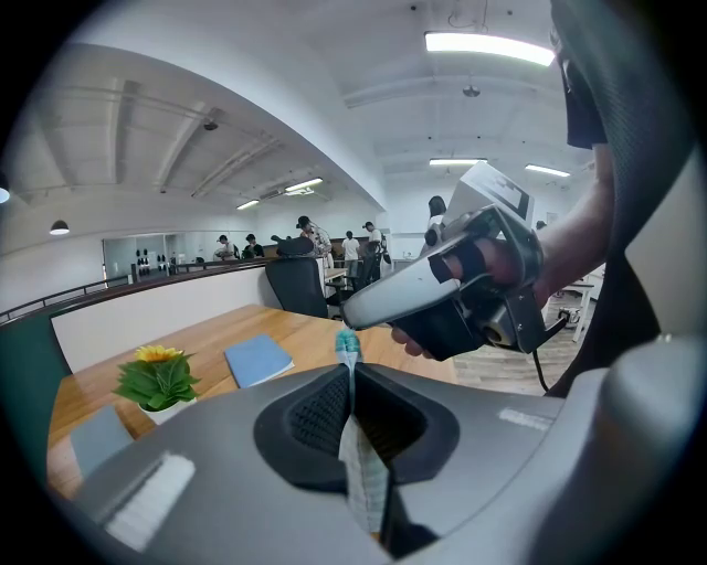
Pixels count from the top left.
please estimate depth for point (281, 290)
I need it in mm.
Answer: 974 mm.
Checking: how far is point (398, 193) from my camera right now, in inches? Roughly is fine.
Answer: 163 in.
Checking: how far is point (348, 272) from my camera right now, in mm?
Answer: 2583 mm.
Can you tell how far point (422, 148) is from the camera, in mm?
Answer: 2931 mm.
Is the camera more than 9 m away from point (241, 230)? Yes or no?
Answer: No.
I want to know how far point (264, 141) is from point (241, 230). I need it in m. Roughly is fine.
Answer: 3.67 m.
